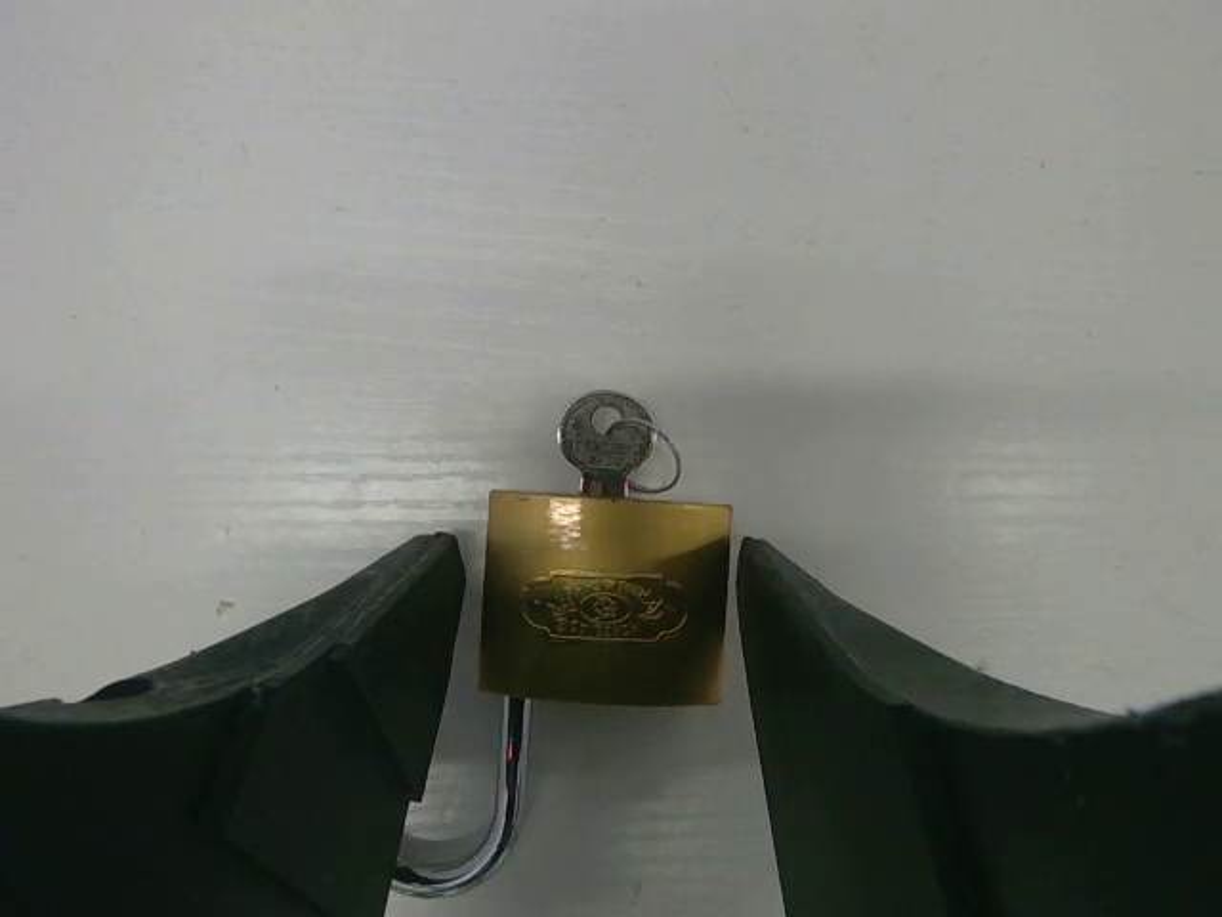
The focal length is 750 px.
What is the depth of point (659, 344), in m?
0.162
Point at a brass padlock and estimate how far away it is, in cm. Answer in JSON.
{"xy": [606, 602], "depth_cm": 14.3}
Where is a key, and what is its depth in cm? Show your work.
Location: (606, 436)
Endpoints: (560, 444), (652, 444)
Size in pixels = 652 - 560 = 92 px
Physical size ≈ 1.9 cm
Depth = focal length · physical size / size in pixels = 750 · 1.9 / 92 = 15.5 cm
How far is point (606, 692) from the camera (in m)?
0.143
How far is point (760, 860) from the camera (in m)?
0.159
